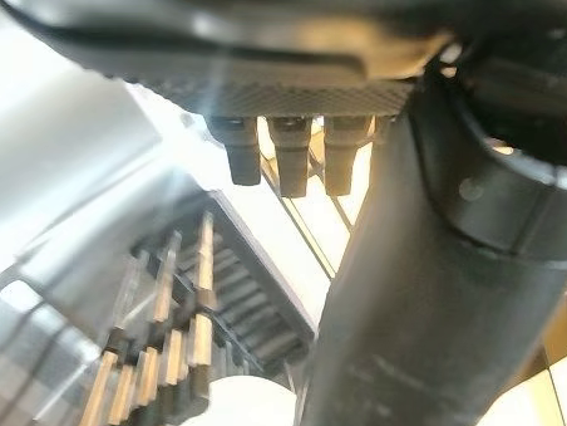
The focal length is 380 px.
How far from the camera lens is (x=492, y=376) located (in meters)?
0.06

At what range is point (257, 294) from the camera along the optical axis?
440mm

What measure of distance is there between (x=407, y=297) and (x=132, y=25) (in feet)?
0.18

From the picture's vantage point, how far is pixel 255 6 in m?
0.05

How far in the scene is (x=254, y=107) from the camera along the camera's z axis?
7.5 cm

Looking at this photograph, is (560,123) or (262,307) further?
(262,307)

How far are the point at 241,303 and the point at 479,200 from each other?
1.348 ft

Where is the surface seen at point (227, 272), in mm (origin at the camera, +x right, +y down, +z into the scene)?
(-59, 64, 423)

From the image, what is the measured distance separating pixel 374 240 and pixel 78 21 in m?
0.05

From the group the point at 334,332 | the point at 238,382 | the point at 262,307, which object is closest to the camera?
the point at 334,332

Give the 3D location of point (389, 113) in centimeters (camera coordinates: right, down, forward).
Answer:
(2.0, -1.9, 7.0)

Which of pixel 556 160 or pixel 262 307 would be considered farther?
pixel 262 307

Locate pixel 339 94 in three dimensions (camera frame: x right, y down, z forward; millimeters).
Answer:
(10, -21, 67)

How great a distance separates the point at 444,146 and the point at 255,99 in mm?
37

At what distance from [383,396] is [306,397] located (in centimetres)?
2.8

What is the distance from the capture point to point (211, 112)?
3.16 inches

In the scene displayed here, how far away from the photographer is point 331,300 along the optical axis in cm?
7.8

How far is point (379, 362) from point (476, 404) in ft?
0.06

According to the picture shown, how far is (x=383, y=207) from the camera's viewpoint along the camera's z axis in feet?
0.20

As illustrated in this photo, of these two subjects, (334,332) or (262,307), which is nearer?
(334,332)

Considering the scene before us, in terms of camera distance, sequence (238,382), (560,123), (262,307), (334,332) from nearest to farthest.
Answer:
(560,123)
(334,332)
(238,382)
(262,307)

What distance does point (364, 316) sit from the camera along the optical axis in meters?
0.07

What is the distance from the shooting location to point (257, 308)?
1.460 ft
